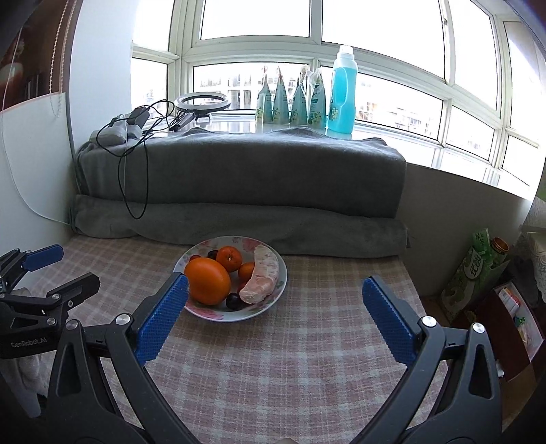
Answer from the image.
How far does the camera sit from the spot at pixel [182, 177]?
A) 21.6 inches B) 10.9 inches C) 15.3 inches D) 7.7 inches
C
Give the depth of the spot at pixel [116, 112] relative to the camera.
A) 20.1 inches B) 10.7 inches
A
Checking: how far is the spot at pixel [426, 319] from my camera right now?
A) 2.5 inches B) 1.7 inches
A
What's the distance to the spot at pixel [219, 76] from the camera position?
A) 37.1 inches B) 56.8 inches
A
